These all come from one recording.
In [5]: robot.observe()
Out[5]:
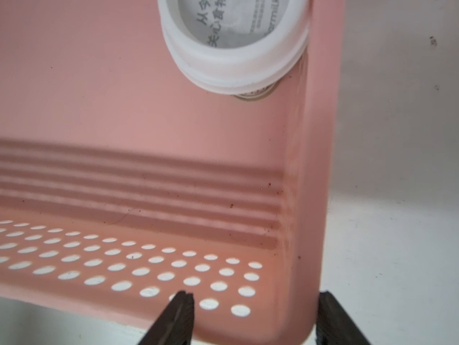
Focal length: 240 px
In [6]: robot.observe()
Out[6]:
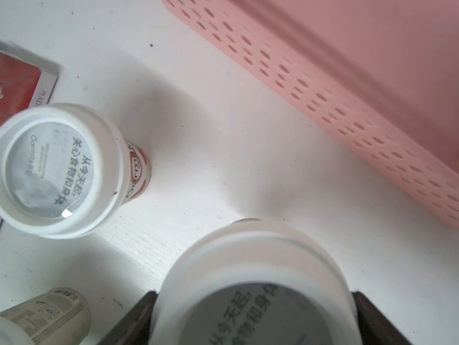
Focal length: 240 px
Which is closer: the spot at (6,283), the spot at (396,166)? spot at (396,166)
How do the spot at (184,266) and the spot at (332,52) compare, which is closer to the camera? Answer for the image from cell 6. spot at (184,266)
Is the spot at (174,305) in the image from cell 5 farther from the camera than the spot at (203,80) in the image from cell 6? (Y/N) N
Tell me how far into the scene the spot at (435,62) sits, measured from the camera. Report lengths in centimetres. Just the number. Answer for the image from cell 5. 14.8
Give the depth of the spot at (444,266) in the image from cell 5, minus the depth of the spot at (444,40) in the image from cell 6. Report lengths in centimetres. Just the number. -4.6
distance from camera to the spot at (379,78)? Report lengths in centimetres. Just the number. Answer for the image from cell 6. 19.8
